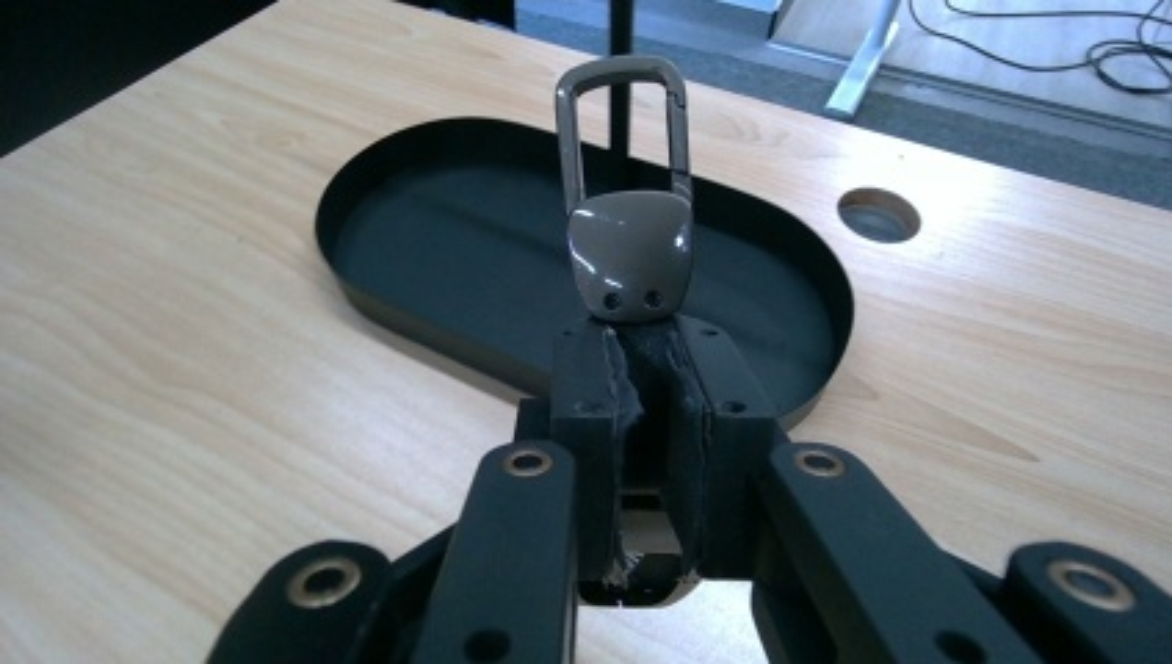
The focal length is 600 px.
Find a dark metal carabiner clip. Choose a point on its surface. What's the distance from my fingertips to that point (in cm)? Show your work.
Where the fingertips would meet: at (632, 366), depth: about 11.2 cm
Dark metal carabiner clip: at (628, 208), depth: about 11.1 cm
Forward = object depth - fingertip depth = 11.1 - 11.2 = -0.1 cm
Right of the fingertips: about -0.1 cm
Down from the fingertips: about -2.9 cm
Distance = sqrt(forward^2 + right^2 + down^2) = sqrt((-0.1)^2 + (-0.1)^2 + (-2.9)^2) = 2.9 cm
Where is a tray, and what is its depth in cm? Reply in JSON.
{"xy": [416, 291], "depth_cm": 33.5}
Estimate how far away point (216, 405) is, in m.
0.296
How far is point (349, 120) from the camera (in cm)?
43.5
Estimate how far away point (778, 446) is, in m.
0.078
